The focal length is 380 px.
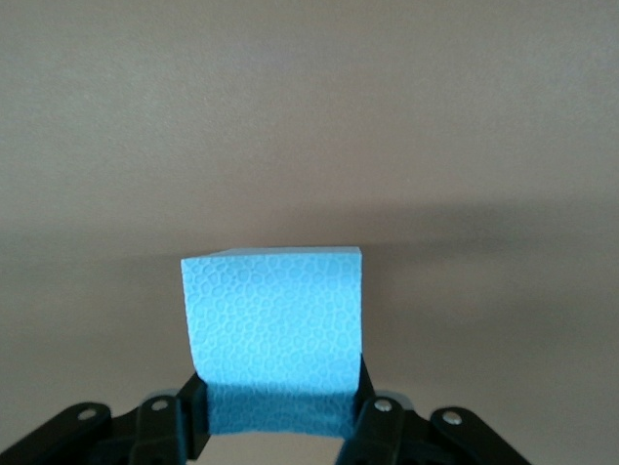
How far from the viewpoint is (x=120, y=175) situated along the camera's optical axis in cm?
19.7

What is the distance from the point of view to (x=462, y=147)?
0.626 ft

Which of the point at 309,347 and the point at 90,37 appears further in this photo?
the point at 90,37

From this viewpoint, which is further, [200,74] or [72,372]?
[72,372]

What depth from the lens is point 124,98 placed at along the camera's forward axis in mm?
190

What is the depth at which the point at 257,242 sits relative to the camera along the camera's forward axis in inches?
7.95

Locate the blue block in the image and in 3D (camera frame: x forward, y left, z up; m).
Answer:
(275, 325), at (0.125, 0.011, -0.031)

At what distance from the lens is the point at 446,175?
0.194 metres

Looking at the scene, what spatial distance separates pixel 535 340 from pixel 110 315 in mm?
239

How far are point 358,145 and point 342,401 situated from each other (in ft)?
0.399

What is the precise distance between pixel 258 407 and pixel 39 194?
16.5cm

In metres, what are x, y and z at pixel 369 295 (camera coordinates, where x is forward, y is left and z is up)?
(0.206, -0.033, -0.034)

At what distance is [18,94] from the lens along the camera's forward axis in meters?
0.190

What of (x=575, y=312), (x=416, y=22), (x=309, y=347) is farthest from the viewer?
(x=575, y=312)

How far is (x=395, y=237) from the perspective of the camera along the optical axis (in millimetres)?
200

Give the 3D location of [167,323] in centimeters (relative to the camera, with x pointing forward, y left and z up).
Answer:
(21.2, 8.0, -5.1)

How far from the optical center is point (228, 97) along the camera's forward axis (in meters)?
0.189

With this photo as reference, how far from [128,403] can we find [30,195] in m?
0.129
